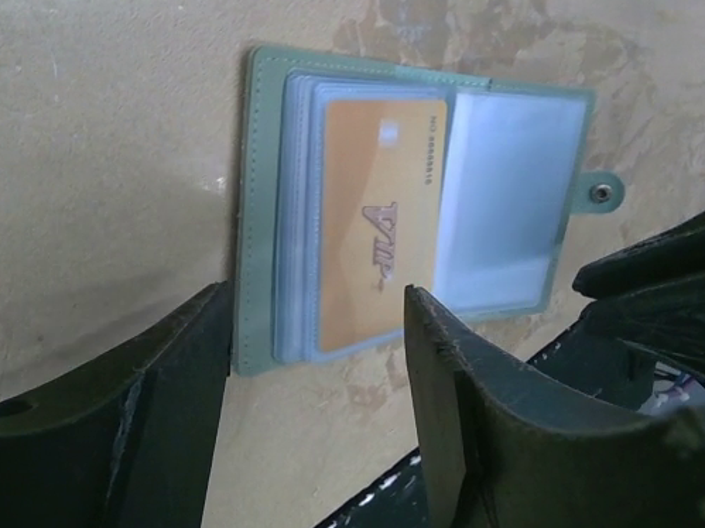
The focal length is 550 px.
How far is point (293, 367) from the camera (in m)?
0.20
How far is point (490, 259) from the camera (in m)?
0.23
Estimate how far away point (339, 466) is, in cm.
22.8
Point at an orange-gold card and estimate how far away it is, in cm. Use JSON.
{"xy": [383, 144], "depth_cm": 18.4}
